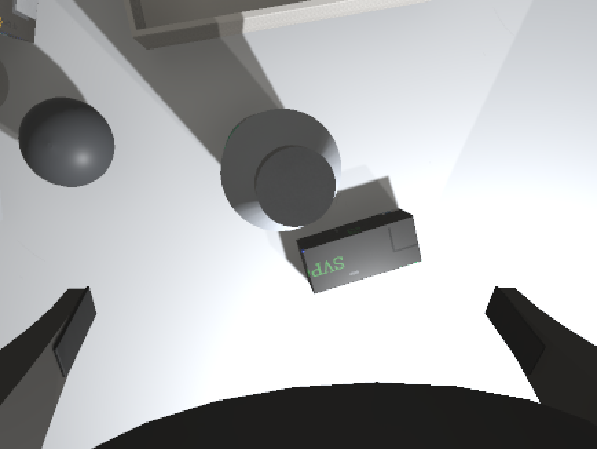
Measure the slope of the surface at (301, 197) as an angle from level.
0 deg
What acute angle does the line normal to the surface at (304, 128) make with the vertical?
63 deg
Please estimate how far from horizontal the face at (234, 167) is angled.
63 deg
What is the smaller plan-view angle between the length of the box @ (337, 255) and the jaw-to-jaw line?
17 deg
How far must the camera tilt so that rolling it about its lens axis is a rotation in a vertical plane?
74 deg
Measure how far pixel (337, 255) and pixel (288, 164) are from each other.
16 centimetres
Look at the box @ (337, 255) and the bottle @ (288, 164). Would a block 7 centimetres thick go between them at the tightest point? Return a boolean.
false
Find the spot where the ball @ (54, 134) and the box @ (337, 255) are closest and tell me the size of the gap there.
15 centimetres
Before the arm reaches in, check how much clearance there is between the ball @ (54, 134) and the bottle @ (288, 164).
7 centimetres
